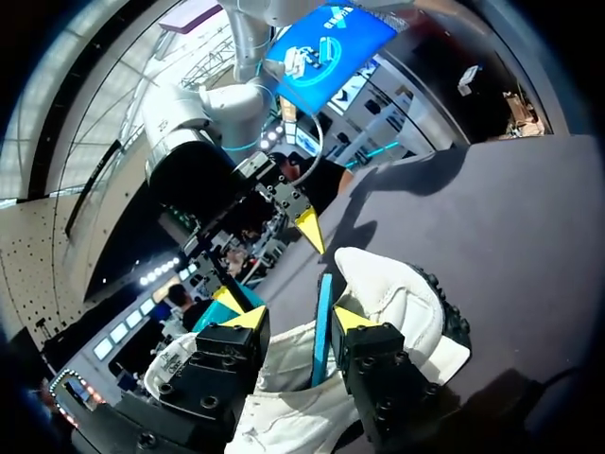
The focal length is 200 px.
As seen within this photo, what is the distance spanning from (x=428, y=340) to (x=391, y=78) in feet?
10.91

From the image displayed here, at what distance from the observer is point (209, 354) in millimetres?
69

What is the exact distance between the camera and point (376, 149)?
385.9cm

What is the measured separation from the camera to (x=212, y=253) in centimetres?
19.2

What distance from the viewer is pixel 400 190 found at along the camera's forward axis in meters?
0.39

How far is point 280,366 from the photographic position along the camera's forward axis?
14.2cm

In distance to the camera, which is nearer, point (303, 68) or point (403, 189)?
point (403, 189)

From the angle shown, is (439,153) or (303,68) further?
(303,68)

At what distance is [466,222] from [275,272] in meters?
0.76

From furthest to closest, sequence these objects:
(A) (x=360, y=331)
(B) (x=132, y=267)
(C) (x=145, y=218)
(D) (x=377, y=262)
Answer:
(C) (x=145, y=218) → (B) (x=132, y=267) → (D) (x=377, y=262) → (A) (x=360, y=331)

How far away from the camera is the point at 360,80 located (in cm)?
269.5

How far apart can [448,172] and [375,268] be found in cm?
28.8

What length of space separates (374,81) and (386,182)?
121.89 inches

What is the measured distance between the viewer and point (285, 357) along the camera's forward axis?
0.14 meters

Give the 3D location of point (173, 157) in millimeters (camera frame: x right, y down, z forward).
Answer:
(-96, -56, 122)

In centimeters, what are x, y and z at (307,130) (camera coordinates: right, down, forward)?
(21.4, -306.4, 548.4)

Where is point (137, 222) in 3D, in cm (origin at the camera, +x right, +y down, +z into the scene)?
(-507.6, -28.2, 470.2)

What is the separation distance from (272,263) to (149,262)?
16.029 feet

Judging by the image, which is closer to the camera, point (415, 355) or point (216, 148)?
point (415, 355)

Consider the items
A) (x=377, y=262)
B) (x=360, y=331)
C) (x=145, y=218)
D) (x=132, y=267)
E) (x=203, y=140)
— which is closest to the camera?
(x=360, y=331)

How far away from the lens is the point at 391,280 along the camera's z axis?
10.0 cm

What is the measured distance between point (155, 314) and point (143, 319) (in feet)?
1.70

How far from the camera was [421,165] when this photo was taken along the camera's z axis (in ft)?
1.22
